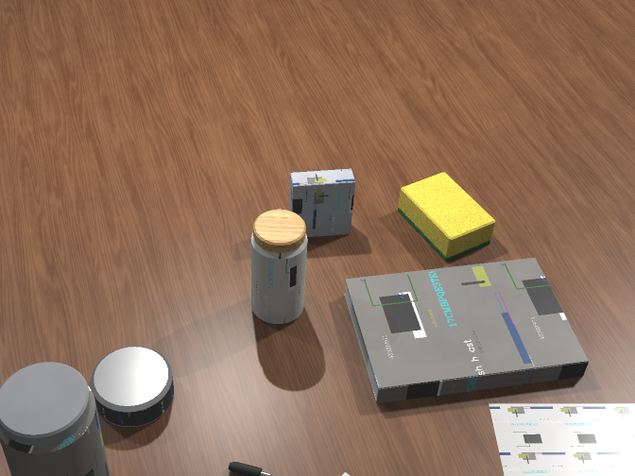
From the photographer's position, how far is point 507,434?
970mm

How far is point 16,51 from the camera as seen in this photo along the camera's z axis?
4.724 feet

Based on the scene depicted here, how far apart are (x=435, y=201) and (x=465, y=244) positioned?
67mm

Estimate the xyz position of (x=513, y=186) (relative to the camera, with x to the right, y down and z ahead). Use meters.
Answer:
(0.264, -0.069, 1.258)

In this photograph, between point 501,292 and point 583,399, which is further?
point 501,292

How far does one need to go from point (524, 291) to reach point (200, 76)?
24.22 inches

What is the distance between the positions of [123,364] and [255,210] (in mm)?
314

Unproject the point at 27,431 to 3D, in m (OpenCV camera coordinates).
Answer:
(-0.242, 0.162, 0.766)

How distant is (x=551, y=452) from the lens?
957mm

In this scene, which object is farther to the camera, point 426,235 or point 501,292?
point 426,235

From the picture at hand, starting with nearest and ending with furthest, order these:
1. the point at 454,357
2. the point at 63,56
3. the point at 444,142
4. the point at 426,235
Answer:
1. the point at 454,357
2. the point at 426,235
3. the point at 444,142
4. the point at 63,56

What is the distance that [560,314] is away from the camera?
3.477ft

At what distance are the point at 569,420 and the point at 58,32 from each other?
0.997 m

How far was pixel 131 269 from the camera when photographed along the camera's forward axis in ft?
3.652

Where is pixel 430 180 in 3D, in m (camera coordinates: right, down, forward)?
(0.145, -0.073, 1.196)

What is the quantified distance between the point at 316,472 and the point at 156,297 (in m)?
0.295

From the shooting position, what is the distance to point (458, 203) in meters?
1.167

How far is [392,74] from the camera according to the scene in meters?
1.439

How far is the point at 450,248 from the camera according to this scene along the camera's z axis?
113.3 centimetres

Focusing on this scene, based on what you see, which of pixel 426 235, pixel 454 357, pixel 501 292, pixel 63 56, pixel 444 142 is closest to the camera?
pixel 454 357

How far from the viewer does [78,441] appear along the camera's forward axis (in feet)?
2.589

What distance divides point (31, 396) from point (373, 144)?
670 mm

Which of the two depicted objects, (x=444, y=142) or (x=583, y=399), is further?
(x=444, y=142)
